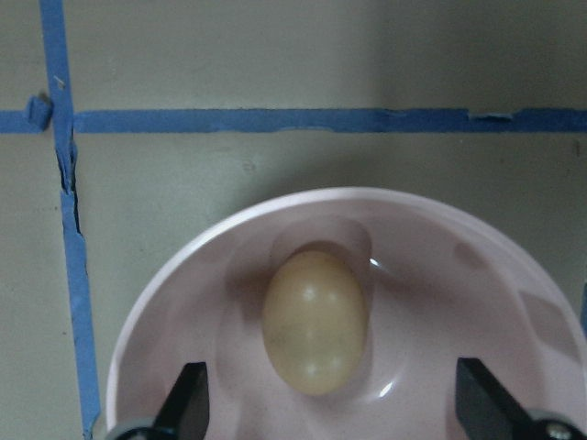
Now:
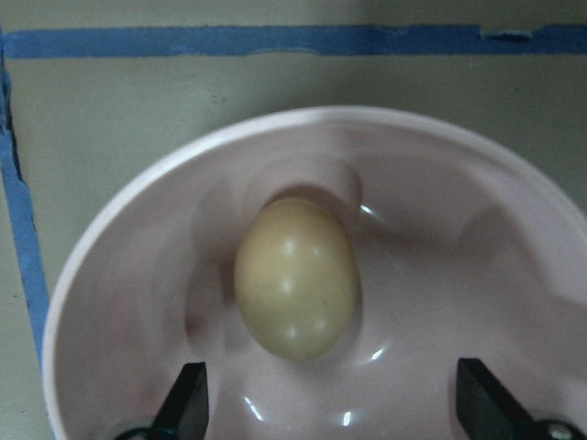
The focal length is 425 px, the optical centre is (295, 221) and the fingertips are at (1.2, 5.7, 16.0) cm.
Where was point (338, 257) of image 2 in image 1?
[352, 302]
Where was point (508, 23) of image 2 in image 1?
[492, 107]
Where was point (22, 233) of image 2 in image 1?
[75, 277]
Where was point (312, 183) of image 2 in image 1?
[329, 239]
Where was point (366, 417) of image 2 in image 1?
out of view
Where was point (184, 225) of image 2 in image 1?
[219, 275]
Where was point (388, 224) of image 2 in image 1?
[392, 274]
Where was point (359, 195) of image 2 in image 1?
[369, 250]
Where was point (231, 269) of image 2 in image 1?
[258, 311]
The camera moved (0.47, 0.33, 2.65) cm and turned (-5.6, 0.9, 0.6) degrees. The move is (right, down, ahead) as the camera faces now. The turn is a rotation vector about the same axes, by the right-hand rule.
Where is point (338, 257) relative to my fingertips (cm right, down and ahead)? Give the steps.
Same point in image 1: (352, 302)
Lens distortion: small
Corrected for the turn = (352, 302) rotated by (5.6, -0.9, -0.6) degrees = (345, 259)
Shift in x = 345 - 338 = 7 px, too small to triangulate
Depth by eye ~ 13.9 cm
Right of the camera = (x - centre x) * depth / focal length = (338 - 295) * 13.9 / 425 = 1.4 cm
Down from the camera = (y - centre y) * depth / focal length = (257 - 221) * 13.9 / 425 = 1.2 cm
From the fingertips = (right, down, depth) - fingertips = (1.4, 1.2, 13.9) - (1.2, 5.7, 16.0) = (0.2, -4.5, -2.1) cm
Would closing now pinch that exact spot? no
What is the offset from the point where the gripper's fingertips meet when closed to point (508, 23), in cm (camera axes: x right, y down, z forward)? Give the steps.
Same point in image 1: (492, 107)
Lens distortion: small
Corrected for the turn = (492, 107) rotated by (5.6, -0.9, -0.6) degrees = (489, 60)
Shift in y = 60 - 23 = 37 px
Pixels from centre = 60 - 221 = -161 px
Depth = (focal length * move down - pixels from centre * move ahead) / shift = (425 * 0.33 - (-161) * 2.65) / 37 = (140.25 - (-426.65)) / 37 = 566.9 / 37 = 15.3 cm
Right of the camera = (x - centre x) * depth / focal length = (508 - 295) * 15.3 / 425 = 7.7 cm
Down from the camera = (y - centre y) * depth / focal length = (23 - 221) * 15.3 / 425 = -7.1 cm
From the fingertips = (right, down, depth) - fingertips = (7.7, -7.1, 15.3) - (1.2, 5.7, 16.0) = (6.5, -12.8, -0.7) cm
Would closing now pinch that exact spot? no
